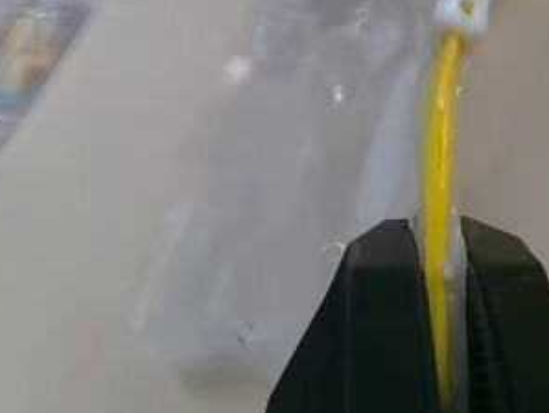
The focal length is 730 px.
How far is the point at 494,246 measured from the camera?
0.257ft

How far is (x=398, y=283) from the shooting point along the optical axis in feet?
0.244

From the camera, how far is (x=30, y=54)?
0.390 metres

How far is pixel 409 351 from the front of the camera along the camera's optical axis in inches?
2.63

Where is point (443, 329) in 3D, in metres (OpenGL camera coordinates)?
(0.018, -0.013, -0.075)

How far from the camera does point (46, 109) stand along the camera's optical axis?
0.371 metres

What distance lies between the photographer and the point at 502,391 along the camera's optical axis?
6.4 cm

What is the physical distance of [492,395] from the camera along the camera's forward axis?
0.064 m

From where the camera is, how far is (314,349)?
0.233 ft

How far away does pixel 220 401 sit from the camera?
19.1 centimetres
